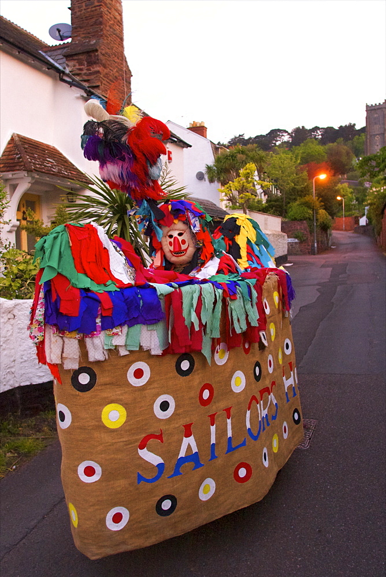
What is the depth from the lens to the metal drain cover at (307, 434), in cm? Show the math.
Opposite edges: (310, 419), (304, 449)
Real span parallel to the image plane ≈ 27.5 cm
Apparent span = sqrt((310 - 304)^2 + (449 - 419)^2) = 31 px
Focal length ≈ 460 px
Depth = focal length * real span / apparent span = 460 * 27.5 / 31 = 408.1 cm
